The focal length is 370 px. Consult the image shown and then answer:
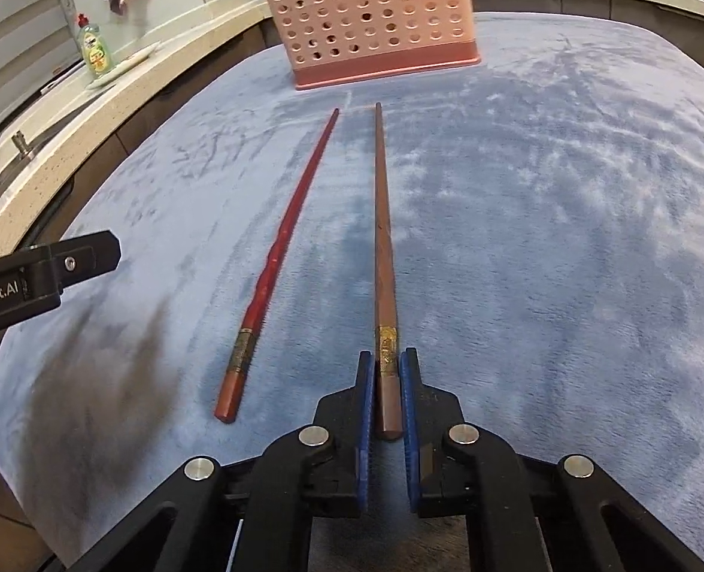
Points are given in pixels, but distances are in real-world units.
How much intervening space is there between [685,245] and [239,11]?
956 mm

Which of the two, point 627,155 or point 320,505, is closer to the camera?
point 320,505

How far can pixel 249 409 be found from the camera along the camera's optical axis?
134 mm

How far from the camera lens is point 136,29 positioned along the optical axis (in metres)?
0.718

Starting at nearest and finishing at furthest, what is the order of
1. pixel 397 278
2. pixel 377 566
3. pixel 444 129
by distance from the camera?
pixel 377 566 → pixel 397 278 → pixel 444 129

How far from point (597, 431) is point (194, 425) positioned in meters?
0.148

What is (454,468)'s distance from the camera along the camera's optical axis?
0.070 metres

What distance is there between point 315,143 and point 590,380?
0.725ft

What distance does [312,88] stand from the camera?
1.070 feet

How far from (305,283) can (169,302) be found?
8.3 centimetres

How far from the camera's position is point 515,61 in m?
0.265

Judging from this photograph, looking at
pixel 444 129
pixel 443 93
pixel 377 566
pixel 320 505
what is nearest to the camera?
pixel 320 505

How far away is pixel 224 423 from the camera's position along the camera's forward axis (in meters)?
0.133

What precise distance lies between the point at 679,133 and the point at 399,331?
229mm

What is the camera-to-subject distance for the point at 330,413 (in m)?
0.091

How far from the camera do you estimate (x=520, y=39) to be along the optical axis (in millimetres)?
305

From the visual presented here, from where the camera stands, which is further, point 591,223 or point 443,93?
point 443,93

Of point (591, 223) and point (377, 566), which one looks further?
point (591, 223)

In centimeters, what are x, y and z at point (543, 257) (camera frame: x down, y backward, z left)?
(-1.1, -13.7, -7.8)

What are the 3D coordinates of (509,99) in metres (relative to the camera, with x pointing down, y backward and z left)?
(-0.133, -0.222, -0.109)

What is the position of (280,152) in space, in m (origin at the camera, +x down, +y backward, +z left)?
(-0.095, -0.252, 0.053)

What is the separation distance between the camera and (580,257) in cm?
13.1

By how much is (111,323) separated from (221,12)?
90.2 centimetres
